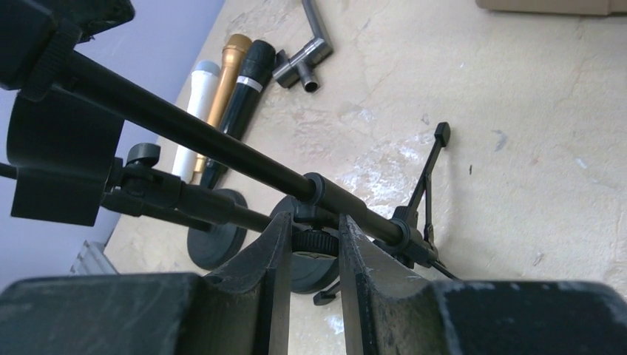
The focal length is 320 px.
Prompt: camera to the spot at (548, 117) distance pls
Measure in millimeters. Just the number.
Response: 241

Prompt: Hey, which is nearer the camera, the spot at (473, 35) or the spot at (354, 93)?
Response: spot at (473, 35)

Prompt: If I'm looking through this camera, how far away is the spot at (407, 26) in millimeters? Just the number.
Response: 358

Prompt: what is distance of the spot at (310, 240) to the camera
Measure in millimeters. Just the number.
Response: 134

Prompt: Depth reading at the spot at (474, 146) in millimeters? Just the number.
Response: 267

